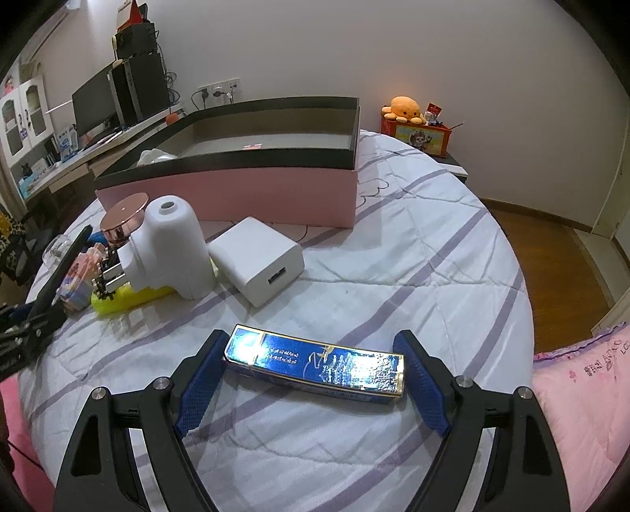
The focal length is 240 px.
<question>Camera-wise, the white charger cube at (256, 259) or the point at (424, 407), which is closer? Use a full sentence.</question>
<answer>Looking at the white charger cube at (256, 259) and the point at (424, 407), the camera sits closer to the point at (424, 407).</answer>
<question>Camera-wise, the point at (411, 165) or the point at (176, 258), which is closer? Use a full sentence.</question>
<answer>Looking at the point at (411, 165) and the point at (176, 258), the camera sits closer to the point at (176, 258).</answer>
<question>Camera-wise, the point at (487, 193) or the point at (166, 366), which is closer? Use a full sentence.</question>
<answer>Looking at the point at (487, 193) and the point at (166, 366), the camera sits closer to the point at (166, 366).</answer>
